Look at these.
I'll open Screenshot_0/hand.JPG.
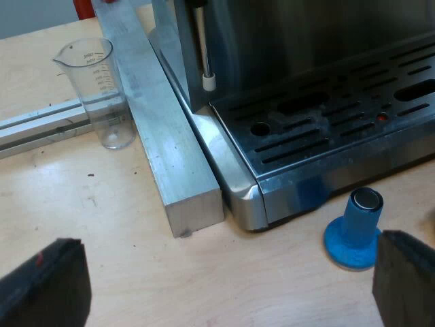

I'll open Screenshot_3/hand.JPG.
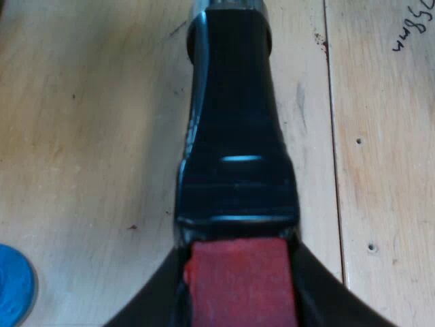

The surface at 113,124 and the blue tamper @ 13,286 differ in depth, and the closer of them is the blue tamper @ 13,286.
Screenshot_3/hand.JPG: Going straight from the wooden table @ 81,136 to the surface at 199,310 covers twenty-two centimetres.
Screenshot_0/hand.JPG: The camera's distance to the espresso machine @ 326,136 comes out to thirty-eight centimetres.
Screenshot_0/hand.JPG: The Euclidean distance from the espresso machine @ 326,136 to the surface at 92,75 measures twenty-three centimetres.
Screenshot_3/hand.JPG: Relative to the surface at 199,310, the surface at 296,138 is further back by nineteen centimetres.
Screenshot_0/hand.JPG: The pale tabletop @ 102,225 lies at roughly forty-one centimetres from the camera.
